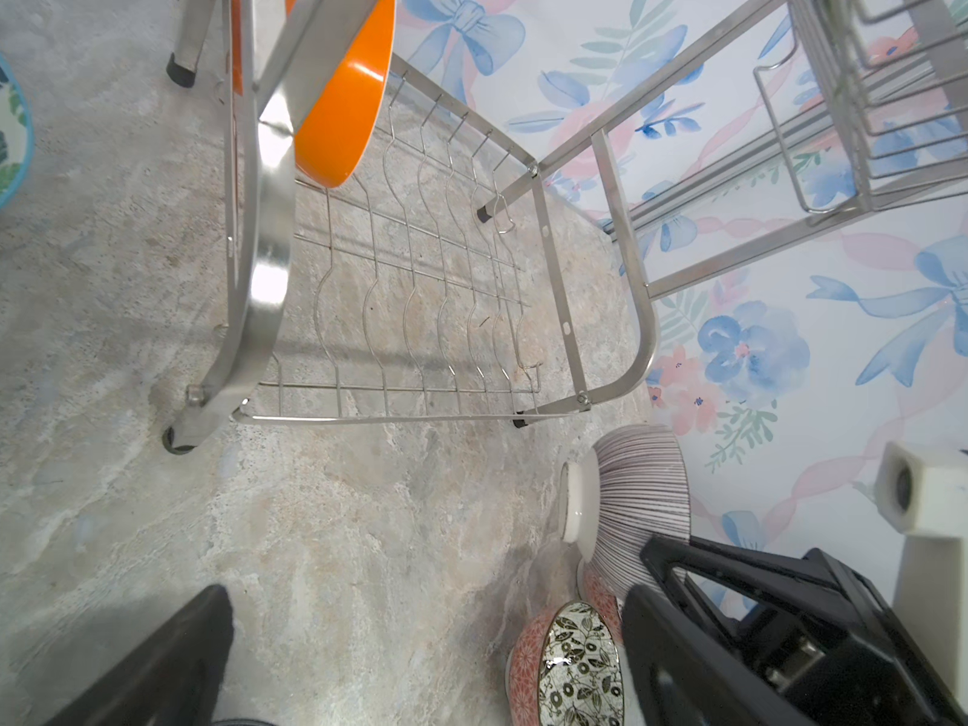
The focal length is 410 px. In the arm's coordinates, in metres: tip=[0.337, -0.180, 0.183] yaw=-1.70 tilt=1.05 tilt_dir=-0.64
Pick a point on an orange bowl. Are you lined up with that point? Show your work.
Orange bowl: pixel (334, 134)
Spot straight below the gripper: (215, 580)
Offset right in the picture ≈ -0.008 m (measured in the arm's xy plane; from this camera angle, the point appears right of the landing spot)
Offset up in the picture ≈ 0.198 m
Picture right, in the arm's axes = (cos(yaw), sin(yaw)) = (cos(-1.70), sin(-1.70)) = (-0.129, -0.992)
Picture up, in the arm's axes = (-sin(yaw), cos(yaw)) = (0.992, -0.129)
Move = offset right · picture right + offset up · picture up = -0.008 · (-0.129, -0.992) + 0.198 · (0.992, -0.129) = (0.197, -0.018) m
Goal = tip + move = (0.337, -0.180) + (0.197, -0.018) = (0.534, -0.198) m
Length of the move = √(0.197² + (-0.018)²) = 0.198 m
Lined up (within 0.02 m)? 0.198 ≥ 0.02, so no
